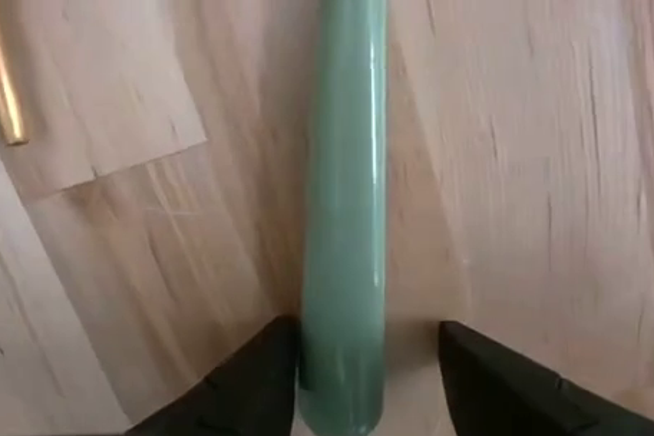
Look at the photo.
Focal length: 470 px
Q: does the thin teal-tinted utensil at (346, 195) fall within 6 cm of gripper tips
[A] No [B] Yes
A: B
